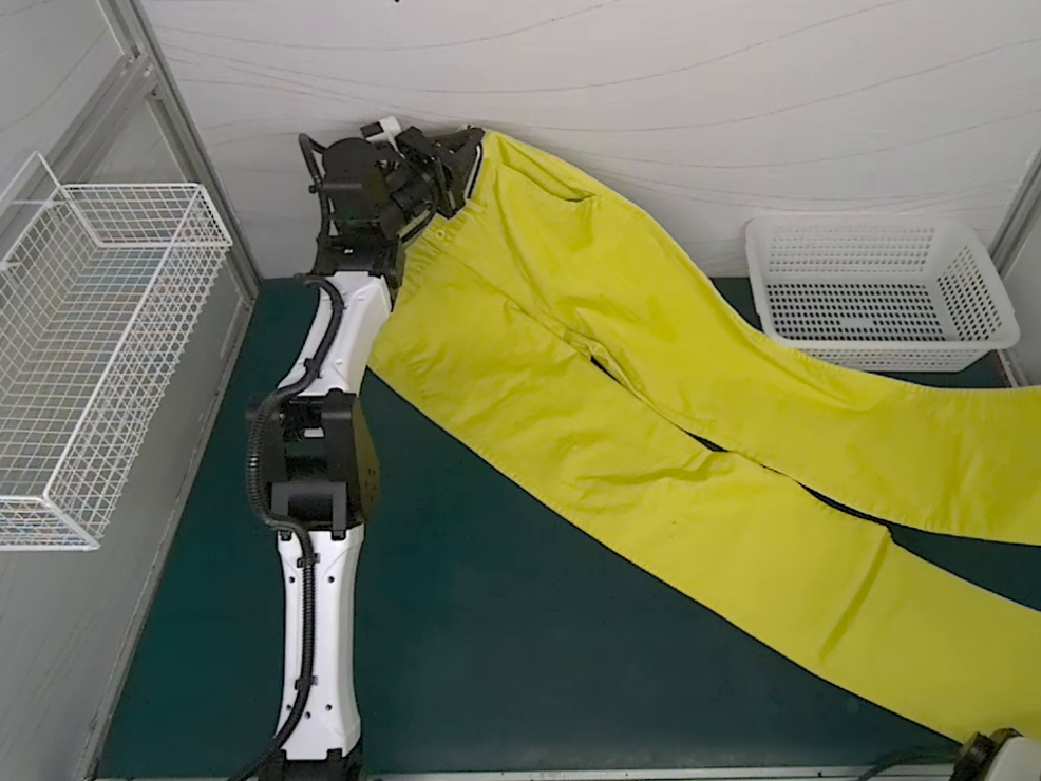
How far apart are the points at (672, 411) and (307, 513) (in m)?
0.536
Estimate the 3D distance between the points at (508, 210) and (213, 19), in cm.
41.7
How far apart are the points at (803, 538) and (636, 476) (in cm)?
22.3
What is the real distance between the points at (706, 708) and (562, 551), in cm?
24.6
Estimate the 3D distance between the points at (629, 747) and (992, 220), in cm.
93.1
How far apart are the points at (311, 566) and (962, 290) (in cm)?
97.5
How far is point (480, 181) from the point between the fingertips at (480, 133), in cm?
5.7
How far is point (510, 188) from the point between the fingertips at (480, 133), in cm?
7.5
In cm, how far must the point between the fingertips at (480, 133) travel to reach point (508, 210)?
9.9
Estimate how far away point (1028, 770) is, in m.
0.592
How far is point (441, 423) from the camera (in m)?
1.065
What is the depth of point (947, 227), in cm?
119.2
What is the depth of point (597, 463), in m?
1.029
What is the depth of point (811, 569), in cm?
94.1
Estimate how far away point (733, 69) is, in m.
0.988
